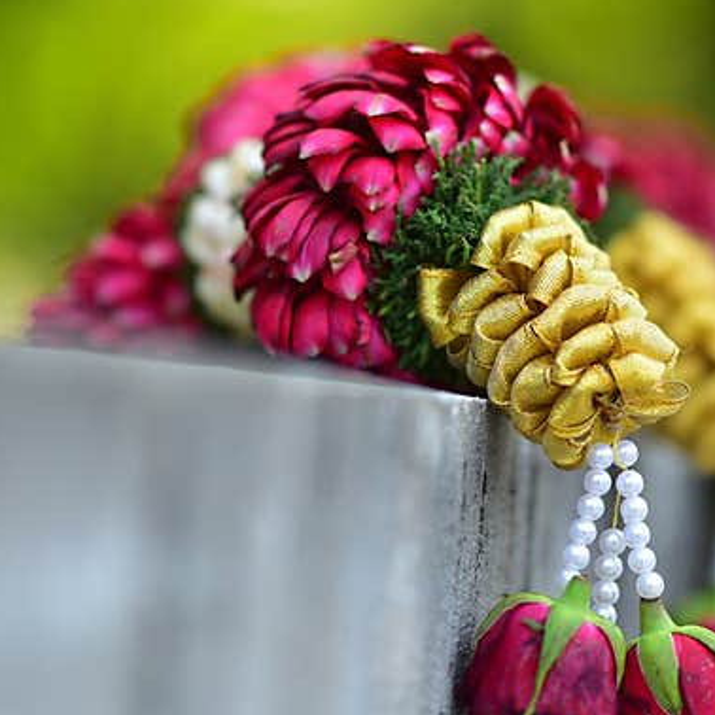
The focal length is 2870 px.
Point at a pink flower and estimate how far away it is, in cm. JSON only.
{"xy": [381, 182], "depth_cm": 50.6}
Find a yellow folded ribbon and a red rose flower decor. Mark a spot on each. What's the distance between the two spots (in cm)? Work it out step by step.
Yellow folded ribbon: pixel (553, 333), depth ≈ 49.3 cm
Red rose flower decor: pixel (598, 681), depth ≈ 48.1 cm
Gap in the image plane ≈ 5.9 cm
Depth gap = 49.3 - 48.1 = 1.2 cm
Total distance = √(gap in the image plane² + depth gap²) = √(5.9² + 1.2²) = 6.0 cm
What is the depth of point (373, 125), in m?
0.510
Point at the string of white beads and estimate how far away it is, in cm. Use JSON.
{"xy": [617, 534], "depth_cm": 50.7}
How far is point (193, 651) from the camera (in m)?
0.528
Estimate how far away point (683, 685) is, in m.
0.483
